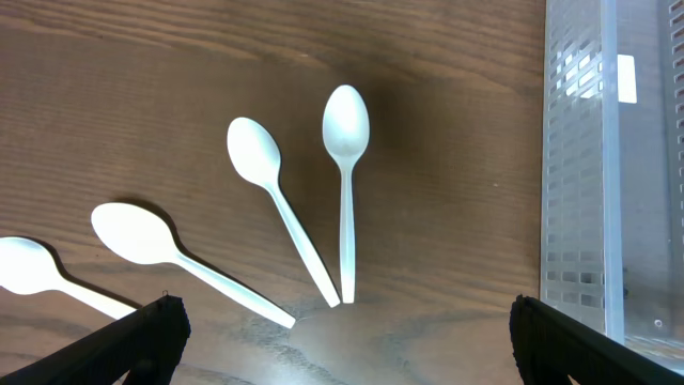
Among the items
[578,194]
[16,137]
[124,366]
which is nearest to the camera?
[124,366]

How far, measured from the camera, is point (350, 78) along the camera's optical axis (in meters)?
0.294

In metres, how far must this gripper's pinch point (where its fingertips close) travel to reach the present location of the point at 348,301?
0.172

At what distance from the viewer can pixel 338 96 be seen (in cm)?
28.1

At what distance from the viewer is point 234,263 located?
263 millimetres

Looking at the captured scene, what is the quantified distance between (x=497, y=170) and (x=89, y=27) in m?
0.368

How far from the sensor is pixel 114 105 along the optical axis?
284 millimetres

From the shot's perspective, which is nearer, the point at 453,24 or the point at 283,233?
the point at 283,233

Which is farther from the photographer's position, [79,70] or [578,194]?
[79,70]

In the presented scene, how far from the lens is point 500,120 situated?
0.291m

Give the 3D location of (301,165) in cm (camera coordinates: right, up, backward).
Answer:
(-3.5, 2.2, -27.9)

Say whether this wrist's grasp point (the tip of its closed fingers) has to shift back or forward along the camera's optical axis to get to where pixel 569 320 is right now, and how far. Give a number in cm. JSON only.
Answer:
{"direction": "back", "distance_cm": 2.0}

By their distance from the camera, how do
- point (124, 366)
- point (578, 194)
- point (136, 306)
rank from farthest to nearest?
point (136, 306), point (578, 194), point (124, 366)

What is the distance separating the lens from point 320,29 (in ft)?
0.993

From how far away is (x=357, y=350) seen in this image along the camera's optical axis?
0.254 meters

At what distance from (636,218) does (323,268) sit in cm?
25.2

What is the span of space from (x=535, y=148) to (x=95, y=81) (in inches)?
14.64

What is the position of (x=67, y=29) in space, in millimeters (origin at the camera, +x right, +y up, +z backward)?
(-239, 141, -296)

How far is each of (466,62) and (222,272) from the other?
266 mm

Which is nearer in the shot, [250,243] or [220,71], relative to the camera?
[250,243]

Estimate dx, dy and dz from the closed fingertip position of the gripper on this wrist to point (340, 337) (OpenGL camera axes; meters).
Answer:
(-0.003, -0.073, -0.160)

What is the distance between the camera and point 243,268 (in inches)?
10.34

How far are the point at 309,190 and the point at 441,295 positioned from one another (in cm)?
13.0

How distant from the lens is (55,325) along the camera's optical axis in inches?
9.90

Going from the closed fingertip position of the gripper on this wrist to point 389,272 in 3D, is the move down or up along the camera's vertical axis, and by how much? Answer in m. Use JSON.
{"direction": "down", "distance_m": 0.027}

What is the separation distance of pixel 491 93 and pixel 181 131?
261mm

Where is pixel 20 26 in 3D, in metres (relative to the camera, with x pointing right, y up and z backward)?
(-0.278, 0.143, -0.295)
